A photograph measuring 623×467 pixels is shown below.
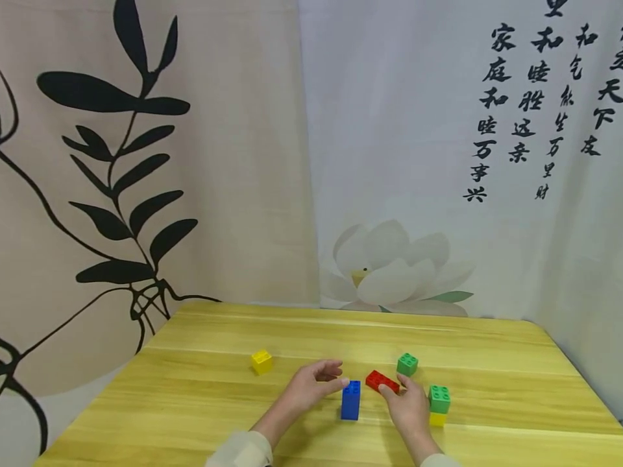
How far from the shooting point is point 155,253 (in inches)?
30.72

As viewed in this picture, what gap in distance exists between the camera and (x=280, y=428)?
44.9 cm

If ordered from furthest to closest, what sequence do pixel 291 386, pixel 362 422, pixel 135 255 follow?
pixel 135 255
pixel 362 422
pixel 291 386

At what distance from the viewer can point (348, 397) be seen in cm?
54.0

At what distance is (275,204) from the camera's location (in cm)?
72.5

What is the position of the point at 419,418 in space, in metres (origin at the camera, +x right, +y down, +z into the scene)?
(0.169, 0.323, 0.471)

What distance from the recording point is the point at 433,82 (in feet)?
1.852

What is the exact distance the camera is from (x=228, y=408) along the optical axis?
0.616 meters

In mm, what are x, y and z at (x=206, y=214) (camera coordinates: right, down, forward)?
(-246, -51, 772)

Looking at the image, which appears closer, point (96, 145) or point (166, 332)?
point (96, 145)

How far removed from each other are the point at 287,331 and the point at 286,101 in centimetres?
58.0

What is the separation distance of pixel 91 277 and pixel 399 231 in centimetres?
63.4

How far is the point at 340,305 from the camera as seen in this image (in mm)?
860

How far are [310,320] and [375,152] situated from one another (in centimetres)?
49.7

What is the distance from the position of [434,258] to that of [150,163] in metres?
0.690

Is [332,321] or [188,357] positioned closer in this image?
[188,357]

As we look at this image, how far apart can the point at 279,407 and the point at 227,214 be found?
46.6cm

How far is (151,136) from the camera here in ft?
2.238

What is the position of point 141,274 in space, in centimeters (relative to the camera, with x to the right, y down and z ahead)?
(-36.5, 9.8, 72.6)

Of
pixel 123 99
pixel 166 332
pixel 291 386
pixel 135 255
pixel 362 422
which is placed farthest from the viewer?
pixel 166 332

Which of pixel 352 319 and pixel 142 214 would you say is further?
pixel 352 319

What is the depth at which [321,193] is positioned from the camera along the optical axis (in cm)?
70.3

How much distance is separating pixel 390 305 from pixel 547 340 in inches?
15.73
